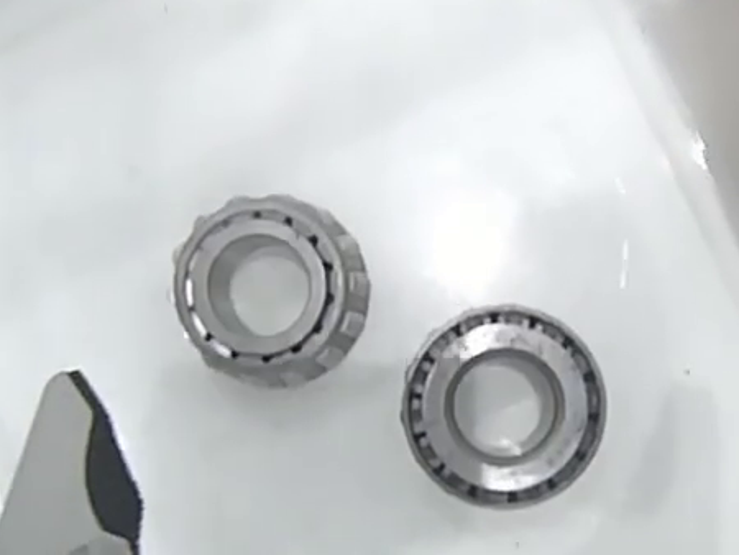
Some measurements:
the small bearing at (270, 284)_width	4 centimeters
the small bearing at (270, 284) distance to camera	16 centimeters
